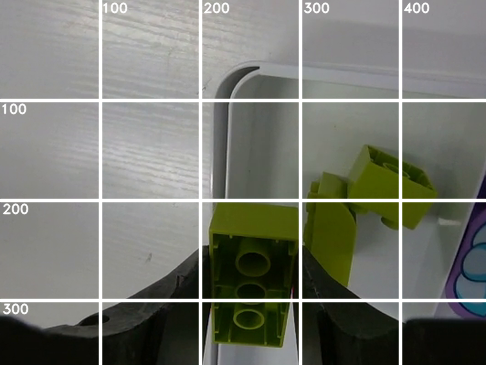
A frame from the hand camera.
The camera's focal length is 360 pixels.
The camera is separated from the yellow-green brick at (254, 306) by 15 cm.
